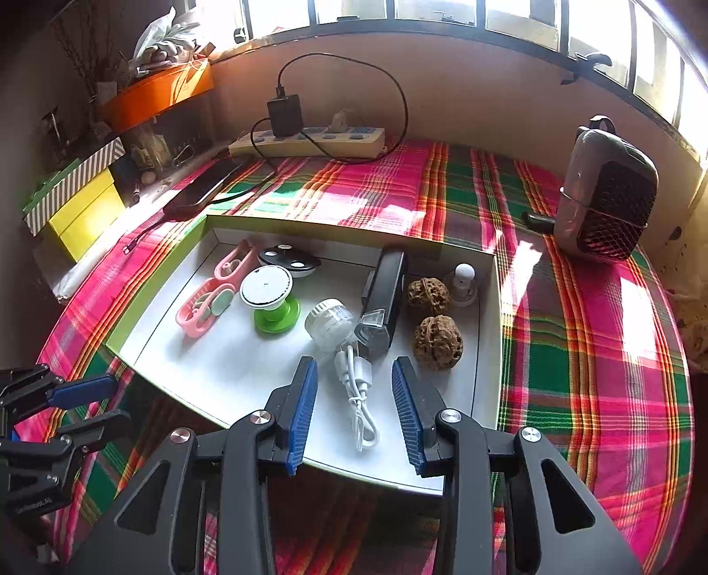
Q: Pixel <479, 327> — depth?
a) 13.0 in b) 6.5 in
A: b
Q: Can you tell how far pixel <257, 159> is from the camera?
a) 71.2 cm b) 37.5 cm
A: b
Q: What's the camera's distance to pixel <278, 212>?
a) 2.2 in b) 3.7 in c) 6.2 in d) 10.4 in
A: d
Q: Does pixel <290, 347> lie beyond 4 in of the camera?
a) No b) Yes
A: b
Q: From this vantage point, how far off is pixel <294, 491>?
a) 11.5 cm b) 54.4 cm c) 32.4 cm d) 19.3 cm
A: a
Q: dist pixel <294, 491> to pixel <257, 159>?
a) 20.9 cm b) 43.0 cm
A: b
